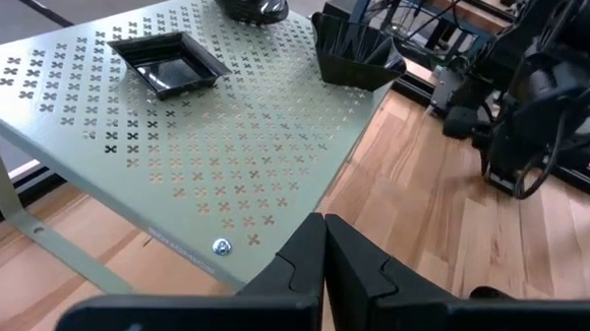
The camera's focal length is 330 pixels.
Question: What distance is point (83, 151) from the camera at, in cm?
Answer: 17.6

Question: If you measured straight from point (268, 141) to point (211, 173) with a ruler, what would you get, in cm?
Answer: 4.9

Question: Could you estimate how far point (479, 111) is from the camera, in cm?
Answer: 62.3

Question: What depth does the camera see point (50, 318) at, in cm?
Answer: 24.5

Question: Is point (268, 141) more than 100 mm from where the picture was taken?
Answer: yes

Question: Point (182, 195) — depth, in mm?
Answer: 175

